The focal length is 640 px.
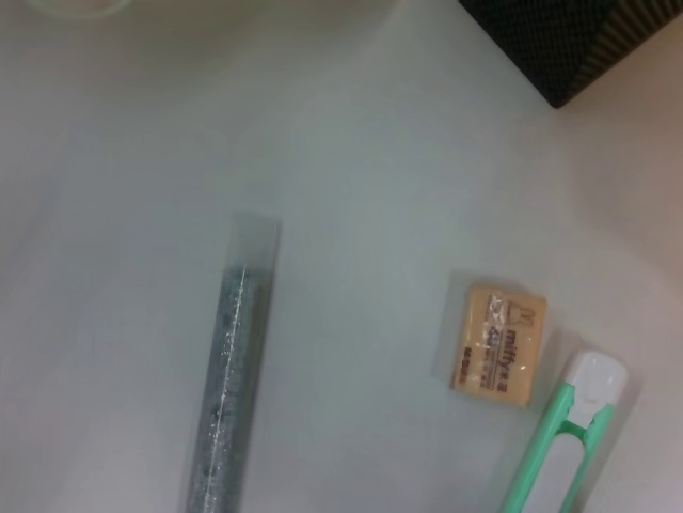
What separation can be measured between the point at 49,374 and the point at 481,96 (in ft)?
0.544

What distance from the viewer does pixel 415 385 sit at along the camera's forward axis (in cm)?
19.7

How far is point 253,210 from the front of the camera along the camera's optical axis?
212 millimetres

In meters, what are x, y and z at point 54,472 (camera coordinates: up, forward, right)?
(-0.068, 0.205, -0.092)

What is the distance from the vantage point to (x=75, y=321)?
21.3 cm

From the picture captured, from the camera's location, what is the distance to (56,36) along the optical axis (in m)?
0.230

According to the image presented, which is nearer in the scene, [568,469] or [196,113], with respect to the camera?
[568,469]

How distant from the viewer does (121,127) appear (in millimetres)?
222

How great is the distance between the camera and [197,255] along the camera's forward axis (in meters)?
0.211

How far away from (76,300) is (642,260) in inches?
7.05

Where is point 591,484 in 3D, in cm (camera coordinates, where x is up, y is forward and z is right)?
(-6.5, 18.7, 6.9)

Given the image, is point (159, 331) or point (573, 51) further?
point (159, 331)

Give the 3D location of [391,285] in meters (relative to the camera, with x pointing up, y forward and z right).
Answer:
(-0.009, 0.203, 0.013)

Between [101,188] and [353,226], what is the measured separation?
0.086 metres

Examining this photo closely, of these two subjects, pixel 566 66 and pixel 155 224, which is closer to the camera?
pixel 566 66

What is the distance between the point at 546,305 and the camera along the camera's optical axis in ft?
0.646

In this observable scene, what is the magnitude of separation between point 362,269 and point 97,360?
0.090m

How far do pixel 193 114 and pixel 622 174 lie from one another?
0.459ft

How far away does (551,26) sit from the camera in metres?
0.174

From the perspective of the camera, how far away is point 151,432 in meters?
0.204

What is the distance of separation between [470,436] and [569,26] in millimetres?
117
